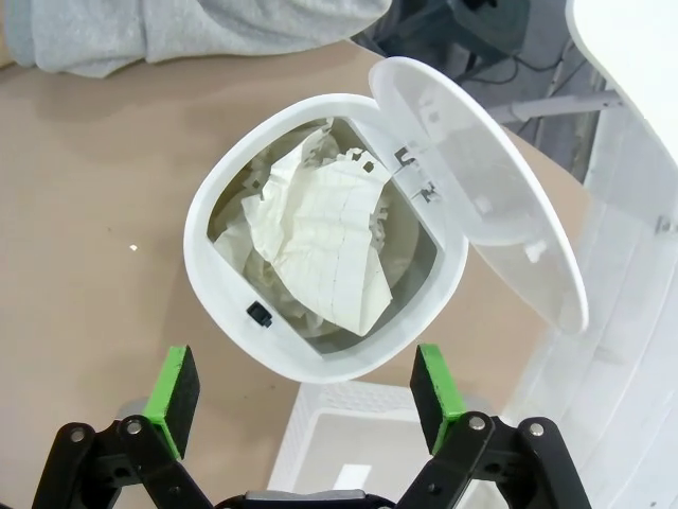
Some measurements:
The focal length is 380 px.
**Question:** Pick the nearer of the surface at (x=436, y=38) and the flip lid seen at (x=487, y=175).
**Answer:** the flip lid seen at (x=487, y=175)

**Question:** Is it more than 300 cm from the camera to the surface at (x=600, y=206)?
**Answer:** no

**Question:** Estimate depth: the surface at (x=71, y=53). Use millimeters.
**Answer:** 181 mm

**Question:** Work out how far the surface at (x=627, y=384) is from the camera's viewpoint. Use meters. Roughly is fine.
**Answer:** 1.05 m

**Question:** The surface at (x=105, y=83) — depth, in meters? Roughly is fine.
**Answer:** 0.23 m

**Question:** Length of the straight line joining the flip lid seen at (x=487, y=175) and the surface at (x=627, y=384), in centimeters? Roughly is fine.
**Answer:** 144 cm

